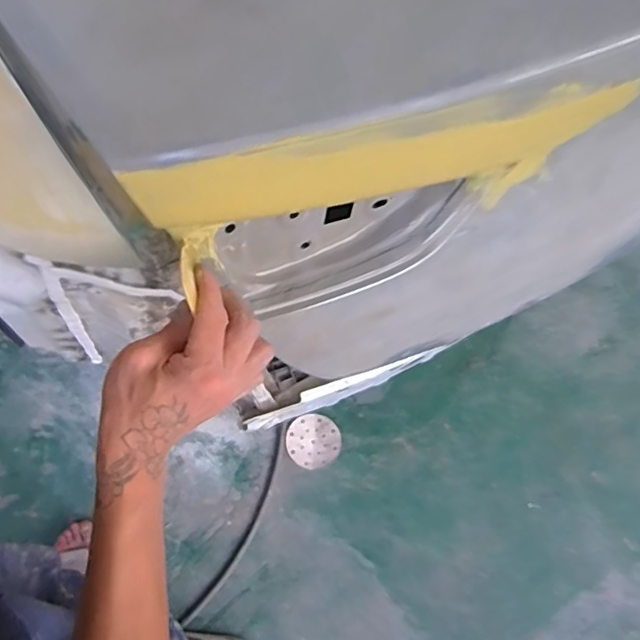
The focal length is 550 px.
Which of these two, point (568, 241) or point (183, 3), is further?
point (568, 241)

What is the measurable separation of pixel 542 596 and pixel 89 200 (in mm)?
1375

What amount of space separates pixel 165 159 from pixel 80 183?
116 millimetres

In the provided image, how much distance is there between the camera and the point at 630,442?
1.521m

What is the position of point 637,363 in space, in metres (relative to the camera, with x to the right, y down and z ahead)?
(0.864, 0.128, 1.601)

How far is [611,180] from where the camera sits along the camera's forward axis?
55.7cm

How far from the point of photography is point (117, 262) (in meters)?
0.433

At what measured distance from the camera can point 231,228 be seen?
0.430 m

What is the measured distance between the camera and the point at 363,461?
1387 mm

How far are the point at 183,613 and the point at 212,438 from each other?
410 mm

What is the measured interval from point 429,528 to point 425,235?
1082 millimetres

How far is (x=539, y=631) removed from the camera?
1.324m

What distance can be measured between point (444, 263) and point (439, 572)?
3.395 feet

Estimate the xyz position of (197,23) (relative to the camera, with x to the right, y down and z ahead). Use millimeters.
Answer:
(-76, -179, 348)

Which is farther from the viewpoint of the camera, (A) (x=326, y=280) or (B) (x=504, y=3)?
(A) (x=326, y=280)

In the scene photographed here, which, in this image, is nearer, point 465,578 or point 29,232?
point 29,232

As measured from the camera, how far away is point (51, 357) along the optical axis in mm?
1300

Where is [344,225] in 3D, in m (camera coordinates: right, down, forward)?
(0.019, -0.080, 0.490)

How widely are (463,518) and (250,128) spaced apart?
127.0cm

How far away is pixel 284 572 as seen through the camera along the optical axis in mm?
1278

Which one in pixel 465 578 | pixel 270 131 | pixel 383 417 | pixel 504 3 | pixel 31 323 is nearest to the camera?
pixel 270 131

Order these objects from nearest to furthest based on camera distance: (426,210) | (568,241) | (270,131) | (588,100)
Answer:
(270,131) < (588,100) < (426,210) < (568,241)

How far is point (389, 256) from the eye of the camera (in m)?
0.499
